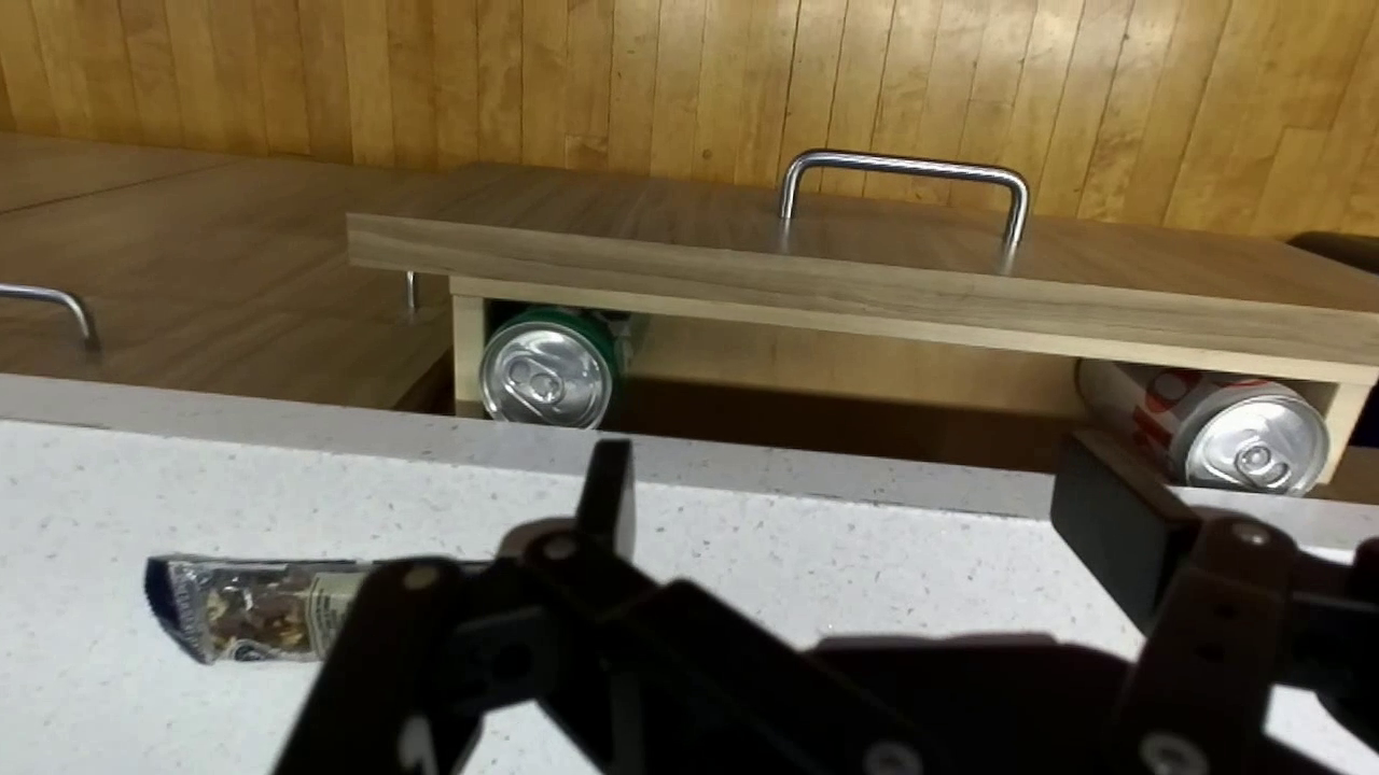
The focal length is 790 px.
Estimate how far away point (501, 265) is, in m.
0.291
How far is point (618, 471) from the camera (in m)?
0.142
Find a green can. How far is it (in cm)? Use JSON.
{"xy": [557, 353], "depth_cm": 30.7}
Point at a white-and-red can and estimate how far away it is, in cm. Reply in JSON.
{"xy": [1228, 428], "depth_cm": 30.9}
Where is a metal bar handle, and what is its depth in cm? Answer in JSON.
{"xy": [821, 157], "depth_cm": 33.8}
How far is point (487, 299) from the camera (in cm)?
31.5
